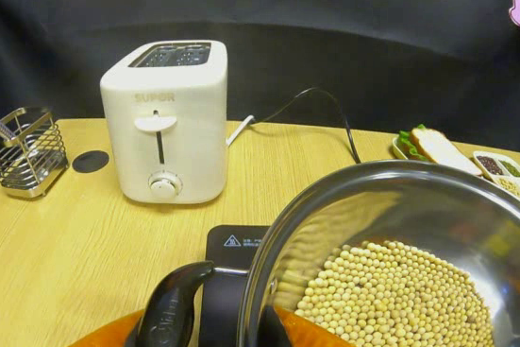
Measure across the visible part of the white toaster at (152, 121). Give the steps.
Physical size ≈ 10.7 cm
Opposite edges: (107, 121), (226, 121)
Apparent size = 226 − 107 = 119 px
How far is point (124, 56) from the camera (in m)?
0.464
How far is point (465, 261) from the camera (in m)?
0.199
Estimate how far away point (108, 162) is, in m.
0.376
